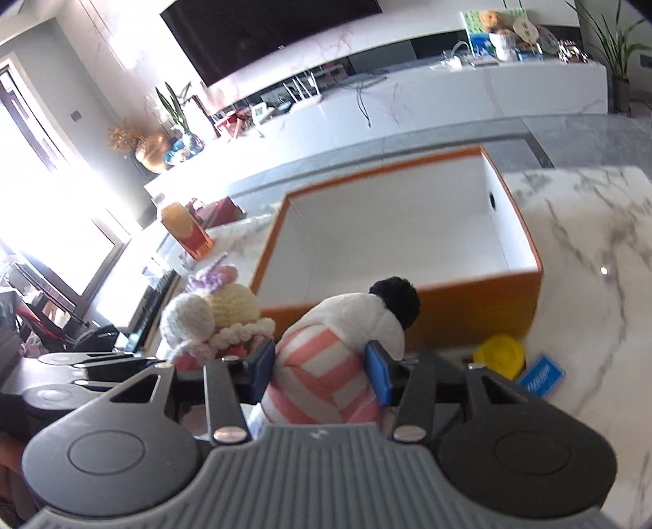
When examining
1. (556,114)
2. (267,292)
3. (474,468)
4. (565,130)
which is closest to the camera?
(474,468)

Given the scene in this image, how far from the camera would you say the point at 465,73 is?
3.811 ft

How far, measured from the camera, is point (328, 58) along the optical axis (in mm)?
1487

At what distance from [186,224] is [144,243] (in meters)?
1.879

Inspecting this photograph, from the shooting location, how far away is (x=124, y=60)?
1576 millimetres

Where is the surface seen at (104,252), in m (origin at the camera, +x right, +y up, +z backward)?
(-1.977, 0.196, -2.273)

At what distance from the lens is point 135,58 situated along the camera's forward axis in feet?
5.159

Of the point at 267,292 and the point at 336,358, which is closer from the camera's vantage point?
the point at 336,358

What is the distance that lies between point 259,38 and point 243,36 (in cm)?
10.1

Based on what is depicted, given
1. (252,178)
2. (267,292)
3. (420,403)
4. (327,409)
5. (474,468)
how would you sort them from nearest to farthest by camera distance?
(474,468) → (420,403) → (327,409) → (267,292) → (252,178)

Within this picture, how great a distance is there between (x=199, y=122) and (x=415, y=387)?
2.405 m

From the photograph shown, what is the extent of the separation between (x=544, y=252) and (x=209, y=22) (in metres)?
2.003

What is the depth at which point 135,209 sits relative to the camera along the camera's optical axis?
2.411 meters

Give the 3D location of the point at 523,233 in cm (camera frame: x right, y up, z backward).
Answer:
(18.7, 3.8, -23.7)

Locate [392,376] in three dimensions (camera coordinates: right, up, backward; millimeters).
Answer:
(23, -33, -92)

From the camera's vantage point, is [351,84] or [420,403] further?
[351,84]

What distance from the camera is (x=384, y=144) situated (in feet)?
5.027

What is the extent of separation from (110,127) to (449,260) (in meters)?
2.981

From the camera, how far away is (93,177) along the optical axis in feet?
6.549

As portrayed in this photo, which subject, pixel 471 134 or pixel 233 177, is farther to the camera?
pixel 233 177

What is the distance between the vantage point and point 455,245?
0.400m

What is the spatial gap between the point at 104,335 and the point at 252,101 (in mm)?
1743

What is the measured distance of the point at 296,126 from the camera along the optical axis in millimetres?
1658
